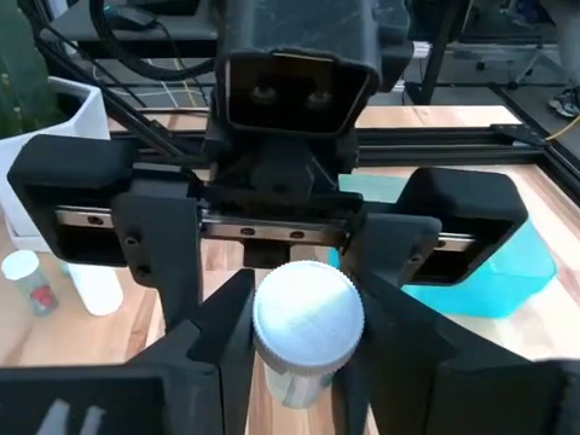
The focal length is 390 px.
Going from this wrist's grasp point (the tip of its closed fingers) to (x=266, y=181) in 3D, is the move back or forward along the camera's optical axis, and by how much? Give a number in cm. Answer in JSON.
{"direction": "forward", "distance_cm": 2.5}

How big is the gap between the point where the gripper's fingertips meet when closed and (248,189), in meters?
0.045

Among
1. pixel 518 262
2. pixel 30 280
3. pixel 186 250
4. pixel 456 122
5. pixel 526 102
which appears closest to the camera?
pixel 186 250

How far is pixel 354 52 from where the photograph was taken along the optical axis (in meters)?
0.110

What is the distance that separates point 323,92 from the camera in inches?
4.73

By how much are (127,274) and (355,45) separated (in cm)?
33.1

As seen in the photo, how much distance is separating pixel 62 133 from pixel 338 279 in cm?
30.8

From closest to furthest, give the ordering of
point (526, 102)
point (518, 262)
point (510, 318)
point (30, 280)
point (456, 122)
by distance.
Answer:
point (30, 280)
point (518, 262)
point (510, 318)
point (456, 122)
point (526, 102)

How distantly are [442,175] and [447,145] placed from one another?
17.90 inches

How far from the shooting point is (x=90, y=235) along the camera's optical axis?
0.511 feet

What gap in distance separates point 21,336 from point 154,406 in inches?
14.21

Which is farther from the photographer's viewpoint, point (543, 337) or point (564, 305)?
point (564, 305)

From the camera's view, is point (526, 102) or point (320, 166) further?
point (526, 102)

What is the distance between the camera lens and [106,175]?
0.123m

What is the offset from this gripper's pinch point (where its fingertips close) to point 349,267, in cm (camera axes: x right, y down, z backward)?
(1.9, 0.1, -4.6)

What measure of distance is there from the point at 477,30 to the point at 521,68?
44.4 cm

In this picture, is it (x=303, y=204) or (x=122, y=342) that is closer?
(x=303, y=204)

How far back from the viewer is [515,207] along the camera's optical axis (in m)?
0.140

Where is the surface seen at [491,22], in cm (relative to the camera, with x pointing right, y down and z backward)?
(155.3, -151.2, -307.4)

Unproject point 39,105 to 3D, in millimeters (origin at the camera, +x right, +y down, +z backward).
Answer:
(-219, -98, -327)

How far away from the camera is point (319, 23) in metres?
0.110

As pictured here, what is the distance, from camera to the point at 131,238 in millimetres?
139

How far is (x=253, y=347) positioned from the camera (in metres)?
0.090

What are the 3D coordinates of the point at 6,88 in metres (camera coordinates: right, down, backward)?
(-0.232, -0.105, -0.304)

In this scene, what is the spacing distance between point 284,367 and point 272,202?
0.068 meters

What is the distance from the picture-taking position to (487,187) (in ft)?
0.472

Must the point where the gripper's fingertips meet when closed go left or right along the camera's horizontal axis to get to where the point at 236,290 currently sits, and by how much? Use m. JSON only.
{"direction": "left", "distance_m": 0.017}
